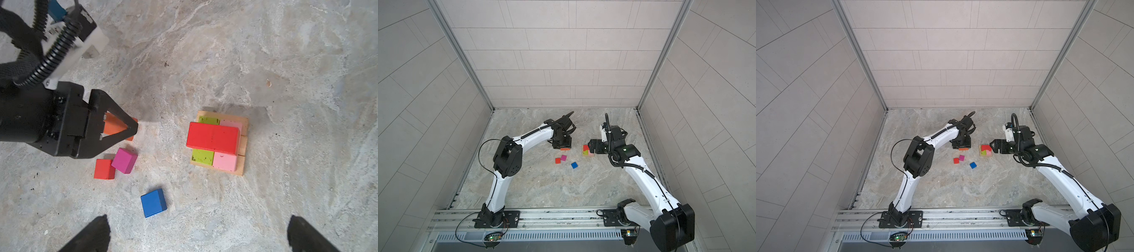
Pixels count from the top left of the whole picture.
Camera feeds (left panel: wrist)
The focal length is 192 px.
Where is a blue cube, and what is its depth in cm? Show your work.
Position in the image: (153, 202)
Edge pixels: (142, 205), (164, 199)
Size in the image = √((164 - 142)² + (205 - 199)²) = 23 px
True size ≈ 3.4 cm
Depth = focal length × true size / size in the image = 192 × 3.4 / 23 = 28.4 cm
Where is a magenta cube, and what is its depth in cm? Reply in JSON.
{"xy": [125, 159], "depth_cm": 30.8}
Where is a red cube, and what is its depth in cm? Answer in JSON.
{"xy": [104, 168], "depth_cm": 31.6}
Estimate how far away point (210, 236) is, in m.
0.261
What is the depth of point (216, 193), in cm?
27.1
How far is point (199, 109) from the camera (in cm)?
30.6
